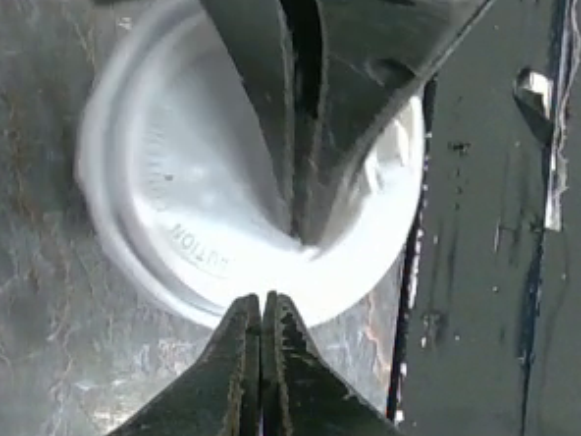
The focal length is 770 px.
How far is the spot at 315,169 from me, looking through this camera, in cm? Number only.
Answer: 16.0
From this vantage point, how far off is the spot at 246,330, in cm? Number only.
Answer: 12.4
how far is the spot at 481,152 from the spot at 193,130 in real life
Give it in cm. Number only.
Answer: 18.2
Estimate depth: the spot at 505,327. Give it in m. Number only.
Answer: 0.330
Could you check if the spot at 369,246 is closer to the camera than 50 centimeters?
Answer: Yes.
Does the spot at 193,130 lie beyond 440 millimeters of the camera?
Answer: No.
